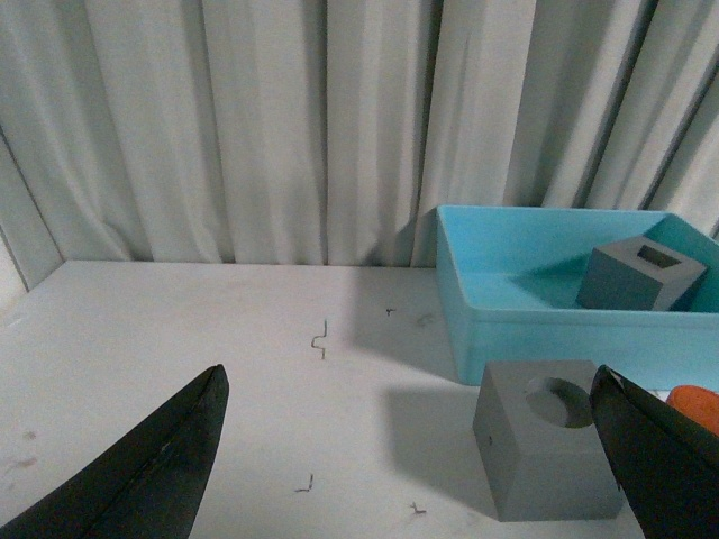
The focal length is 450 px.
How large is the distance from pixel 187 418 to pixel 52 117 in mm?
599

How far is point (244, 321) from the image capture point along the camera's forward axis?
1.770 ft

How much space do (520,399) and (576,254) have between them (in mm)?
359

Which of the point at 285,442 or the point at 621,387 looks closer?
the point at 621,387

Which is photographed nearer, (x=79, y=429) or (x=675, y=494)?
(x=675, y=494)

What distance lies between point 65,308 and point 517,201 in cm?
60.0

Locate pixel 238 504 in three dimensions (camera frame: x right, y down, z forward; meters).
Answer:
(-0.094, 0.178, 0.347)

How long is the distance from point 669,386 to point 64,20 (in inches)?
29.15

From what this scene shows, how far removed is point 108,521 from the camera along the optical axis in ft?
0.199

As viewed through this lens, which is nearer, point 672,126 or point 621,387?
point 621,387

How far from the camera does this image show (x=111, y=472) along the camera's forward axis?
6.7 centimetres

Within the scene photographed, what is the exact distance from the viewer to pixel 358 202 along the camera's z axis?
1.935 feet

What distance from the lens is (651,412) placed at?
0.269 ft

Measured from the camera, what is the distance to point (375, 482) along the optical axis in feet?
1.197

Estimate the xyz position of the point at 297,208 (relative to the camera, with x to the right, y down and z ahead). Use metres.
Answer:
(-0.083, -0.091, 0.601)

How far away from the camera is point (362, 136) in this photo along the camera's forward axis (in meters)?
0.537

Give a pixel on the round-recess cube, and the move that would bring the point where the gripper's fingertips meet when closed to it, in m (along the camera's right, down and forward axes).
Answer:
(547, 436), offset (0.120, 0.088, 0.203)

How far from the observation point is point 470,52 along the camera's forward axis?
472 mm
